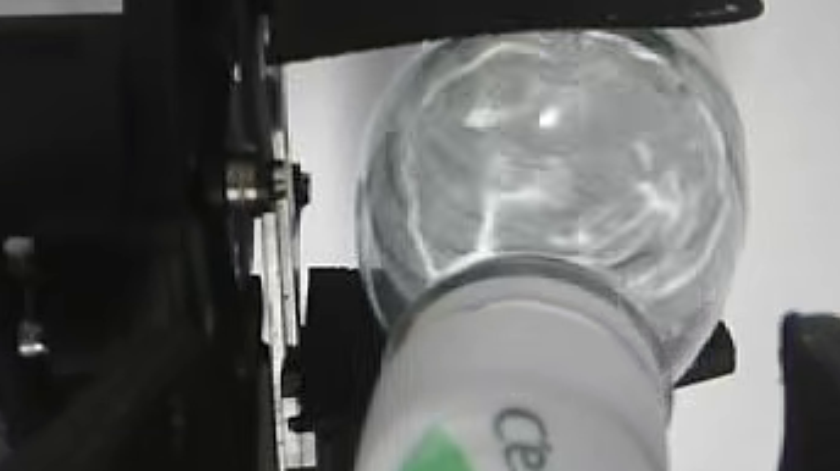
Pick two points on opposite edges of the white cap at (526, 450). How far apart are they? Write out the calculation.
Physical span ≈ 2.9 cm
Edge pixels: (360, 450), (665, 450)
Span in the image = 665 - 360 = 305 px
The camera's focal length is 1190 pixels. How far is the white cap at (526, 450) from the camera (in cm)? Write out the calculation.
Distance = focal length * physical span / span in the image = 1190 * 2.9 / 305 = 11.3 cm
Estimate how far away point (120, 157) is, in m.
0.151
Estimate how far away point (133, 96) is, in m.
0.153
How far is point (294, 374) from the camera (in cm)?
19.0
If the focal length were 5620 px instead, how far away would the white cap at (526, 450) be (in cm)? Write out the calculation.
Distance = focal length * physical span / span in the image = 5620 * 2.9 / 305 = 53.4 cm
